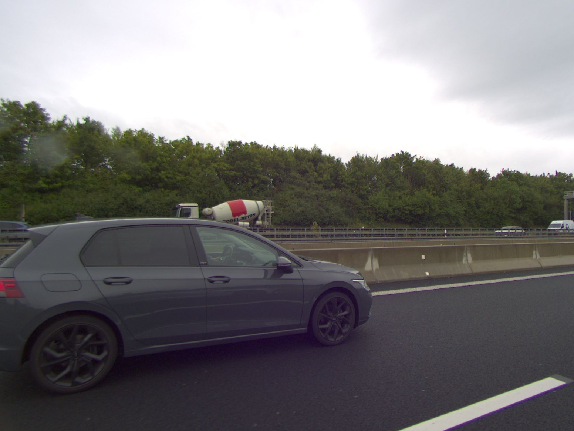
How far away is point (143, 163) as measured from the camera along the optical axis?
41.9 meters

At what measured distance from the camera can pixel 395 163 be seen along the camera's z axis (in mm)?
60200

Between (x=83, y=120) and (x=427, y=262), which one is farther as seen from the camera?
(x=83, y=120)

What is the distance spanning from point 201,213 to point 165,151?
57.2ft

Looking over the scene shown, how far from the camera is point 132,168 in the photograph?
1658 inches

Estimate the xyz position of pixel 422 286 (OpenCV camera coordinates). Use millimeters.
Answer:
(2923, 1476, 7698)

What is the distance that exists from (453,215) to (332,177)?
22.7m

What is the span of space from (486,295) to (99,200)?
39.4 m

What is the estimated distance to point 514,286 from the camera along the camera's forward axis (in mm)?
7935

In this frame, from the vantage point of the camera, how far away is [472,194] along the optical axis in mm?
67994

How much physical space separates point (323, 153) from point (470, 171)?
123ft

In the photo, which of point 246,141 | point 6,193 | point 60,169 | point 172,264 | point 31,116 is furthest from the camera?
point 246,141

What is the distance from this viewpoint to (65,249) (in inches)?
131

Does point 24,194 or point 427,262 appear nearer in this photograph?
point 427,262

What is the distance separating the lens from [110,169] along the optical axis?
4363 centimetres

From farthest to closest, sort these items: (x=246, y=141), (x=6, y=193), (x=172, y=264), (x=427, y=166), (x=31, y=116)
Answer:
1. (x=427, y=166)
2. (x=246, y=141)
3. (x=31, y=116)
4. (x=6, y=193)
5. (x=172, y=264)

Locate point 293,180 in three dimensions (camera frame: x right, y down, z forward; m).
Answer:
(1.07, -5.04, 55.38)

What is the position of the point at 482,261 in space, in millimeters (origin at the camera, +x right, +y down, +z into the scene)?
(5821, 1300, 10517)

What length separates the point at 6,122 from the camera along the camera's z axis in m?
45.1

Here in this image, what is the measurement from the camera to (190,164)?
4955 cm

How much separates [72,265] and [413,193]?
60.6 metres

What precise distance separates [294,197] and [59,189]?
27220 mm

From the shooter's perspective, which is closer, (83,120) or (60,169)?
(60,169)
